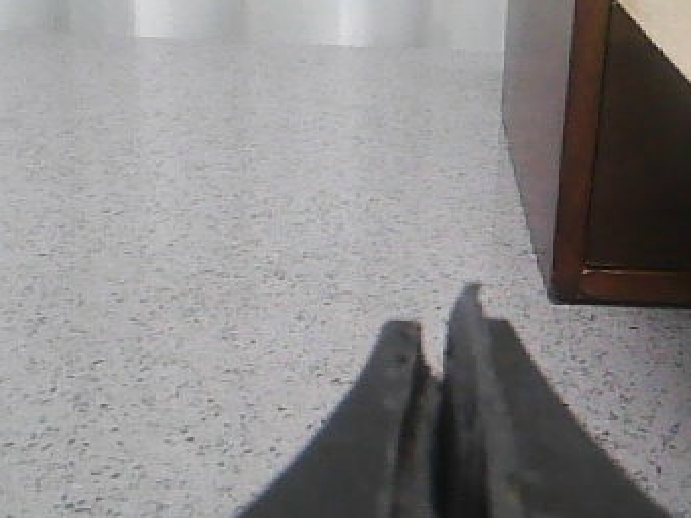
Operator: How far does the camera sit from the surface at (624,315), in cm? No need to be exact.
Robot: 36
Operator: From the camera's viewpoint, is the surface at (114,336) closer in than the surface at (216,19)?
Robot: Yes.
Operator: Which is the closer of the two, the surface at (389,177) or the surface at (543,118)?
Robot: surface at (543,118)
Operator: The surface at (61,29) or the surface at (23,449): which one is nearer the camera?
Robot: surface at (23,449)
